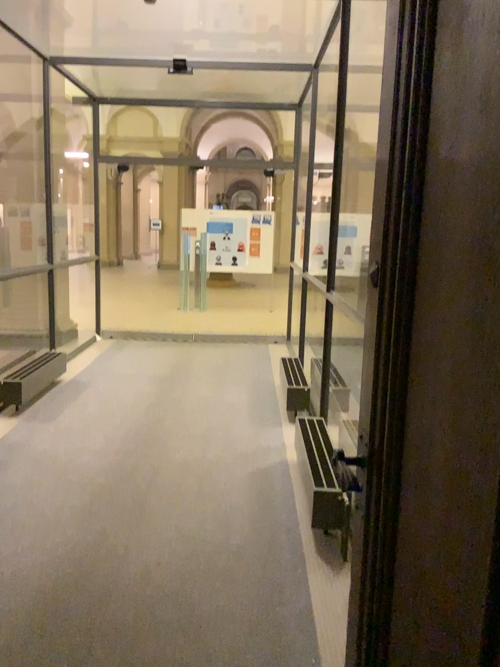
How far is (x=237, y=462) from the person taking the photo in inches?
164

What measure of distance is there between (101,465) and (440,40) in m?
3.53

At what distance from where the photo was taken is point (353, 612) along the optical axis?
5.13ft

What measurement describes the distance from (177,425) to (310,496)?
1.75m

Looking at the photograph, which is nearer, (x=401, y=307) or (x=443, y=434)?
(x=443, y=434)

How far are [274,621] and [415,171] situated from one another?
205 cm

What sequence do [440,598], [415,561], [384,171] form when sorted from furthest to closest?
1. [384,171]
2. [415,561]
3. [440,598]

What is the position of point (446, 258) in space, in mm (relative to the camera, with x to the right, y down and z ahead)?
(326, -124, 995)

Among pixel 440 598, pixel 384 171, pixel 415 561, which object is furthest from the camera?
pixel 384 171

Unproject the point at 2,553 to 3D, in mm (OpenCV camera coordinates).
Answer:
(-1201, 1065, 2932)

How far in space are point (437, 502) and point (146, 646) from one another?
5.75ft

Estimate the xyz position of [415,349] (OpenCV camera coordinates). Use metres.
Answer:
(0.31, 0.03, 1.13)

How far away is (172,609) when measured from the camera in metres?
2.56

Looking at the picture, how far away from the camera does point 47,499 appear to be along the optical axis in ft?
11.5

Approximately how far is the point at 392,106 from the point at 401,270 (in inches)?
14.4

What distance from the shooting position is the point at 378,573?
132 cm

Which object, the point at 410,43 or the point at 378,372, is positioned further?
the point at 378,372

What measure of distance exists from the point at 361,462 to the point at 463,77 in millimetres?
889

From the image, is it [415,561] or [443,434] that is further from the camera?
[415,561]

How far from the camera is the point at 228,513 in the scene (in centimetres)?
344

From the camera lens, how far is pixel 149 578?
9.10ft

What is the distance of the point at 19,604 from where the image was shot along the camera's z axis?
2.56 metres

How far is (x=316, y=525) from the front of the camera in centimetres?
319
